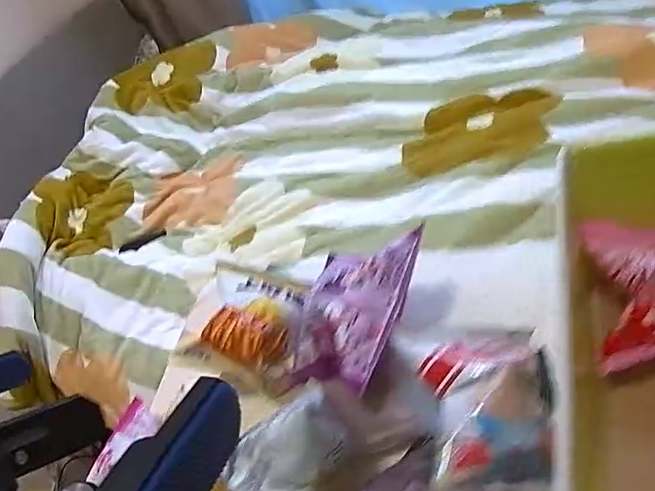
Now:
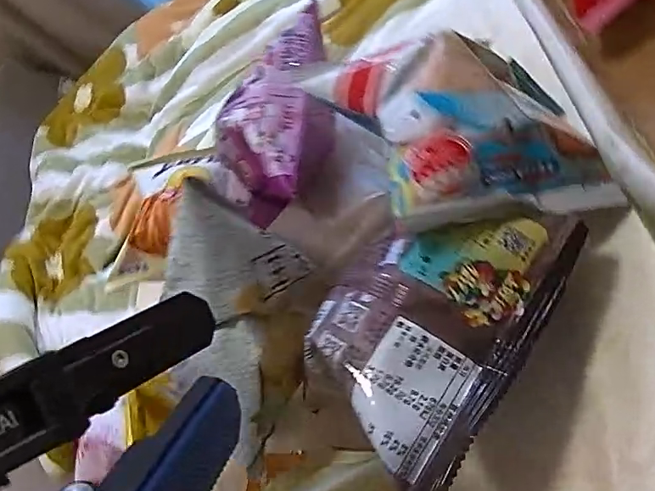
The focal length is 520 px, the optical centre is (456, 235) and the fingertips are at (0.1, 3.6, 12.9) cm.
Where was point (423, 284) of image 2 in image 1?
out of view
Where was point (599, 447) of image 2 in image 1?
out of view
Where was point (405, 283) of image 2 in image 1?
out of view
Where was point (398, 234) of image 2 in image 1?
out of view
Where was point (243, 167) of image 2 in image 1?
[321, 340]
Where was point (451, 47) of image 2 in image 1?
[509, 382]
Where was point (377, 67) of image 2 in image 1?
[456, 369]
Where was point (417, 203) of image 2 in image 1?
[448, 483]
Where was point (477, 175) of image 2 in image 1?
[488, 472]
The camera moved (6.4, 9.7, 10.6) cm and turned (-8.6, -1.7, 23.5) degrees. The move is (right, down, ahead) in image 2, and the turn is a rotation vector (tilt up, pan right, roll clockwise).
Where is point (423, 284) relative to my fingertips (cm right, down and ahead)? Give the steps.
Same point in image 1: out of view, so can't triangulate
Estimated depth ≈ 17.6 cm
Right of the camera = (x − centre x) × depth ÷ focal length = (423 − 456) × 17.6 ÷ 520 = -1.1 cm
Down from the camera = (y − centre y) × depth ÷ focal length = (284 − 235) × 17.6 ÷ 520 = 1.7 cm
Offset = (right, down, depth) − fingertips = (-1.1, 1.7, 17.6) − (0.1, 3.6, 12.9) = (-1.2, -1.9, 4.7) cm
Between the fingers? no
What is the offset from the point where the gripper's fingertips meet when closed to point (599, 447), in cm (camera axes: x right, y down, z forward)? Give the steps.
Same point in image 1: out of view, so can't triangulate
Estimated depth ≈ 19.1 cm
Right of the camera ≈ 5.7 cm
Down from the camera ≈ 8.5 cm
Offset = (right, down, depth) − fingertips = (5.7, 8.5, 19.1) − (0.1, 3.6, 12.9) = (5.6, 4.9, 6.2) cm
Between the fingers? no
